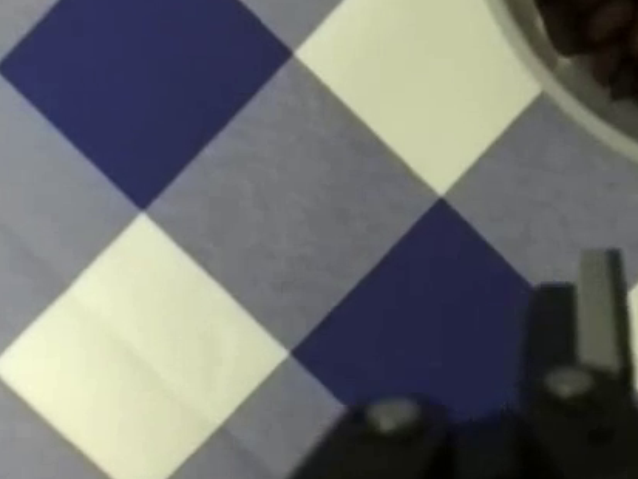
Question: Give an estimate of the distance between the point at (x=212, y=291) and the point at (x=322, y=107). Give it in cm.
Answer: ~4.2 centimeters

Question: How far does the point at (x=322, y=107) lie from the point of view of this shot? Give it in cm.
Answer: The point at (x=322, y=107) sits about 22.8 centimeters away.

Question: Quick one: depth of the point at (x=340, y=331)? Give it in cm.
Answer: I'd estimate 23.0 centimeters.

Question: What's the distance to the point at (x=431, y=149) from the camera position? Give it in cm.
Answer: About 22.4 centimeters.

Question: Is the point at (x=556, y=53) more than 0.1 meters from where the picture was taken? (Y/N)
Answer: Y

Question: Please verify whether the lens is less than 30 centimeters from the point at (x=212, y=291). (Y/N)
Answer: Y

